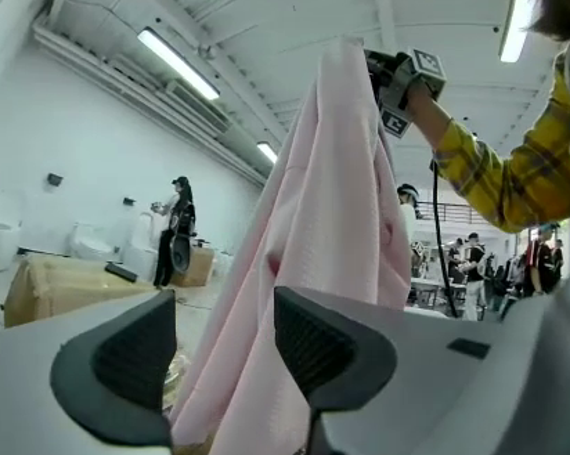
For the spot at (x=85, y=281) and the spot at (x=44, y=298), how much farther from the camera is the first (feet)? about 0.6 feet
For the spot at (x=252, y=155) and the spot at (x=213, y=112), how much farther from the camera is the first (feet)? about 5.8 feet
For the spot at (x=103, y=100) and the spot at (x=62, y=289), how much farther from the camera is the first (feet)? about 4.3 feet
How far is the spot at (x=85, y=281) away from the spot at (x=213, y=112) (feet)? about 9.8 feet
Tell me how far it is between the spot at (x=252, y=155) and the spot at (x=44, y=298). I need it in feet. about 14.9 feet
In three-dimensional space, how far apart are the spot at (x=33, y=205) and the spot at (x=103, y=100) (feet)? about 5.5 feet
